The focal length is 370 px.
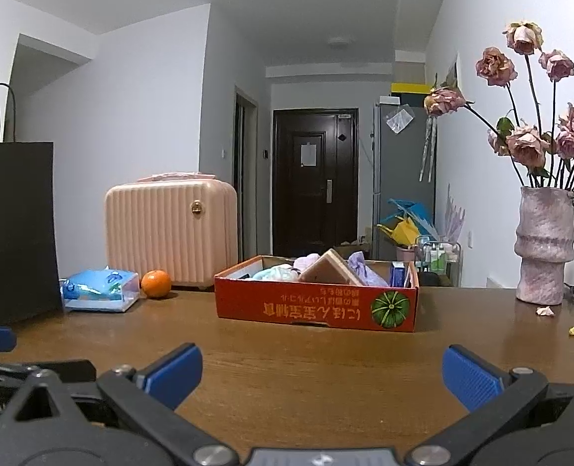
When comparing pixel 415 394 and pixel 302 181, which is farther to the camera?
pixel 302 181

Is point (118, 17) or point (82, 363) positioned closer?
point (82, 363)

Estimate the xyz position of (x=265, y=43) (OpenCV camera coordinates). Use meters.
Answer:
(-0.292, -2.192, 3.883)

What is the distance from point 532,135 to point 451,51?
2.21m

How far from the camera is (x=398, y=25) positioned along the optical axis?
296.5cm

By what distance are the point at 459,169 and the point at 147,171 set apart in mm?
2505

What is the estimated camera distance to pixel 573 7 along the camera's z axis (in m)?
0.64

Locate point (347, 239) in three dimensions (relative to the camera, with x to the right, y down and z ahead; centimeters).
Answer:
(83.2, 9.1, 508.0)

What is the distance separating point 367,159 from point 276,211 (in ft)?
4.76

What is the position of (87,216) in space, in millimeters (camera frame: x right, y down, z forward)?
(-1968, -188, 3277)

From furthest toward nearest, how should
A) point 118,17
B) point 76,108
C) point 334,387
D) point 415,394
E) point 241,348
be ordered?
point 76,108 → point 118,17 → point 241,348 → point 334,387 → point 415,394

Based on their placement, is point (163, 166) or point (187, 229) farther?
point (163, 166)

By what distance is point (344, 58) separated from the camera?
427.3cm

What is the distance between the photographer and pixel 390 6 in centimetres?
282.9

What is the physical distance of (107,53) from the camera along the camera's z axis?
310.4cm

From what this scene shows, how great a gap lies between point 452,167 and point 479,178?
2.247 feet

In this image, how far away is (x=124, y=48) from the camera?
3057 millimetres

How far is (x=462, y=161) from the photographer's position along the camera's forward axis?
210.9 centimetres

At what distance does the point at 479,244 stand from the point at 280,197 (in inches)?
144.40

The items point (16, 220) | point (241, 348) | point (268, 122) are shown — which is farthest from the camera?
point (268, 122)

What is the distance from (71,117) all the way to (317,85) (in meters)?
3.20

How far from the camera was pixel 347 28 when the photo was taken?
11.255 ft

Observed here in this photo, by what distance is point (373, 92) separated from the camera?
473.1 cm
